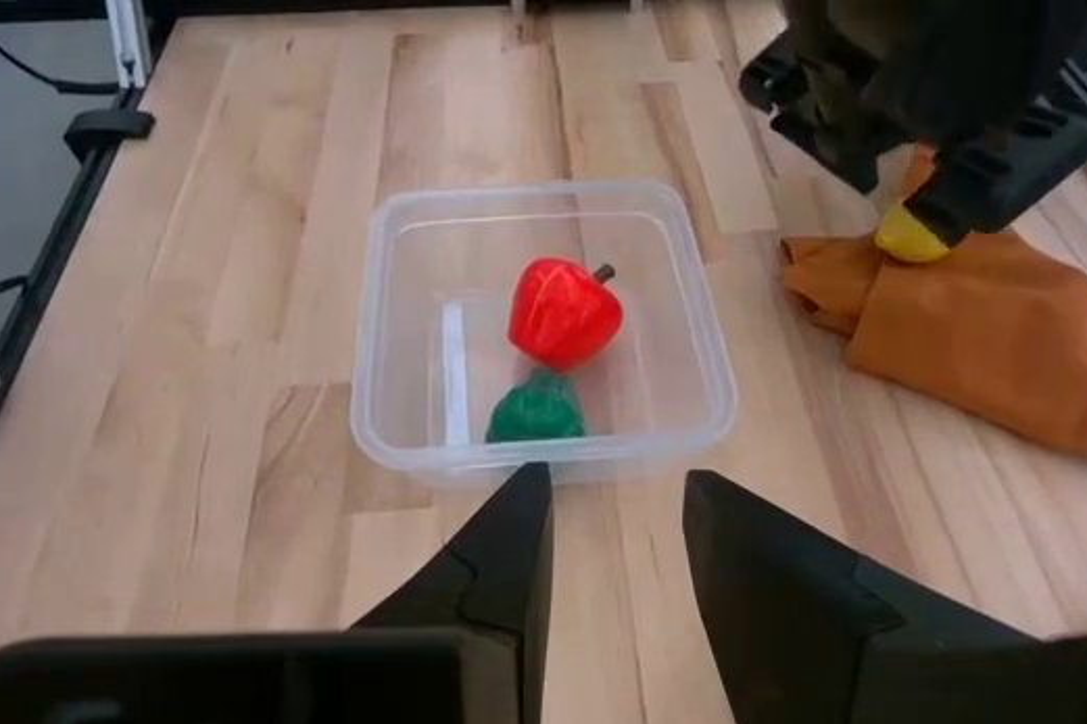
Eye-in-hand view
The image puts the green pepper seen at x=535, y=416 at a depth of 12 inches.
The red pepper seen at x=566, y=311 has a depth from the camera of 14 inches.
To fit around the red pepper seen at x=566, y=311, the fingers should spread 2 inches.
